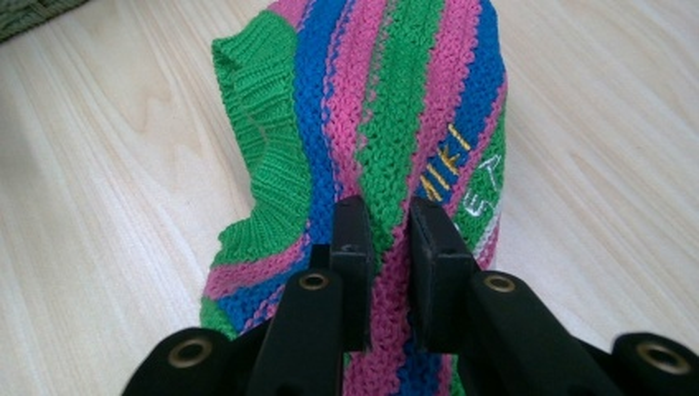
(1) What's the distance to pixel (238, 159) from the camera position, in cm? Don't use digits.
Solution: Nineteen centimetres.
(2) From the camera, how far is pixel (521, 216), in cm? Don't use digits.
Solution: Eighteen centimetres.
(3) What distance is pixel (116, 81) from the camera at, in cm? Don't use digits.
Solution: Twenty-one centimetres.
